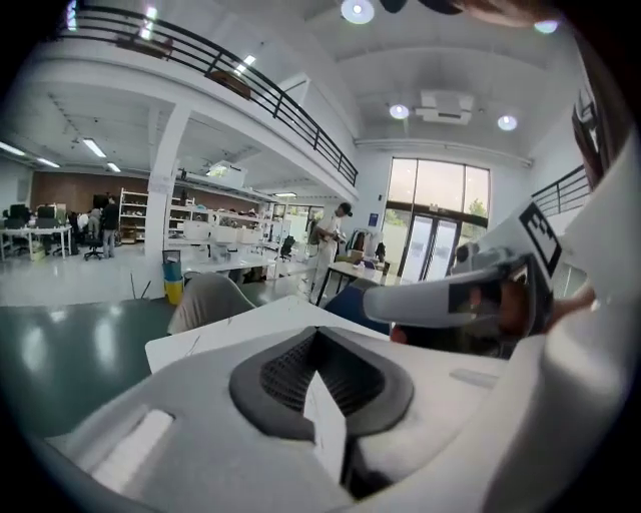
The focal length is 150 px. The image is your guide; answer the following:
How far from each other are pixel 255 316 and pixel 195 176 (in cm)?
196.6

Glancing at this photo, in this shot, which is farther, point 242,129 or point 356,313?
point 242,129

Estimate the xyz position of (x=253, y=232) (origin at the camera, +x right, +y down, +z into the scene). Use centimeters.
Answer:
(-103.1, -34.2, 231.7)

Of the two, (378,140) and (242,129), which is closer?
(242,129)

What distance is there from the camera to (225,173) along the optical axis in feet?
5.911

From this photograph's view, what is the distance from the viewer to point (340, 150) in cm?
401.6

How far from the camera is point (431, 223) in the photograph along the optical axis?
14.120ft

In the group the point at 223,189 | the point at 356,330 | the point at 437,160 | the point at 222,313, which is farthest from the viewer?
the point at 437,160

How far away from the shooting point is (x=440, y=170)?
4.020 meters

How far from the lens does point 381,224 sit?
16.337 ft

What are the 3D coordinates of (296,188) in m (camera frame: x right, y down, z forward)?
(-0.724, -2.271, 4.976)

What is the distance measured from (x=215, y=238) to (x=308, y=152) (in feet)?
7.781

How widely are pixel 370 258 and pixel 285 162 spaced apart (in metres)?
3.614

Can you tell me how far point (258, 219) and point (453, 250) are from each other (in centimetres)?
558.9

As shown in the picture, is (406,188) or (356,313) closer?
(356,313)

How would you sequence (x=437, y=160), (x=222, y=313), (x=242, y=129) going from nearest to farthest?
(x=222, y=313), (x=242, y=129), (x=437, y=160)

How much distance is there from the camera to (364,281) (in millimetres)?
1322

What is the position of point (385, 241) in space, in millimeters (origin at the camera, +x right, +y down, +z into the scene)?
(2393, -434, 5098)

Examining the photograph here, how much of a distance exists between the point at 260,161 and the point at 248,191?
165.3cm

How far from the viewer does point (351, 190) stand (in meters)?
4.603

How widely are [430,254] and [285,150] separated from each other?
16.623 feet

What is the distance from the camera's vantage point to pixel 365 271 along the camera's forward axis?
6.290 ft

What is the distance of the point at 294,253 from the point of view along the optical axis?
6735 millimetres
